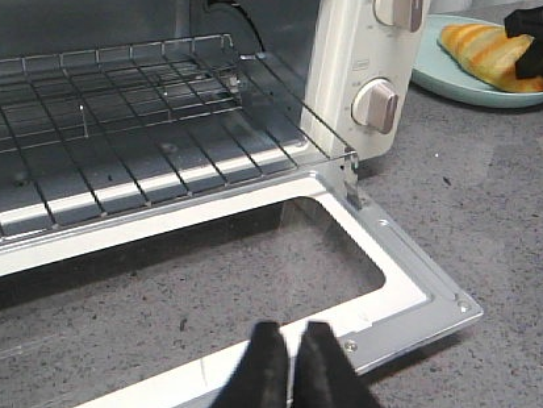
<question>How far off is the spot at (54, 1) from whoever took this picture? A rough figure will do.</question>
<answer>480 mm.</answer>
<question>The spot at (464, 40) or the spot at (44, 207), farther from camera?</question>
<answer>The spot at (464, 40).</answer>
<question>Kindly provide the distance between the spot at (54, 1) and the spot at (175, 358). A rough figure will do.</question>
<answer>285 mm.</answer>
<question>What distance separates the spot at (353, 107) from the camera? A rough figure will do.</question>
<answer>431 mm.</answer>
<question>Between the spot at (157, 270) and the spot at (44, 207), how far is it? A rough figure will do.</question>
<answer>76 mm.</answer>
